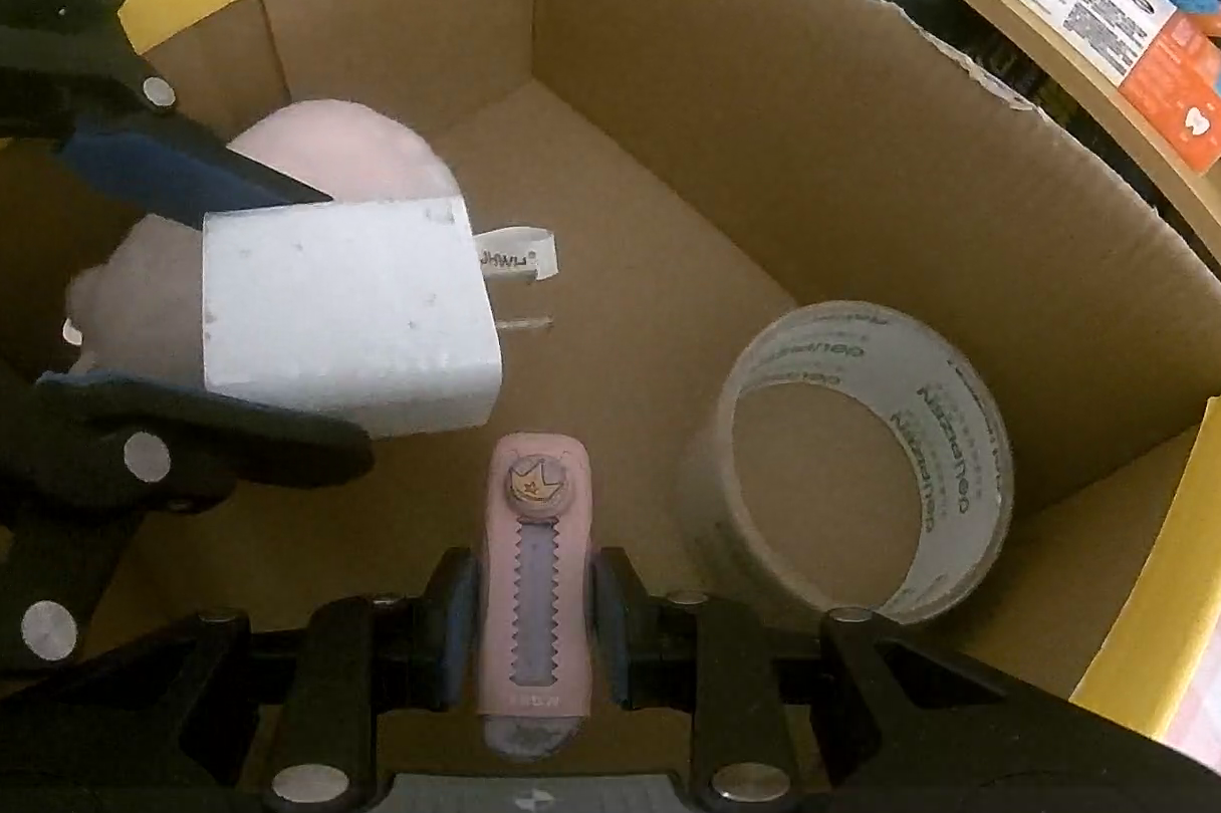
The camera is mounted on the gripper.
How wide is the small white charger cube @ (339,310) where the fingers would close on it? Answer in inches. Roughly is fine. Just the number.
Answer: 2
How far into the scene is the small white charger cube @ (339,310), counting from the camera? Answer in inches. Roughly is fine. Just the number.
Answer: 5
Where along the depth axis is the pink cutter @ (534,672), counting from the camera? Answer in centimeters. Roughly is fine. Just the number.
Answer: 12
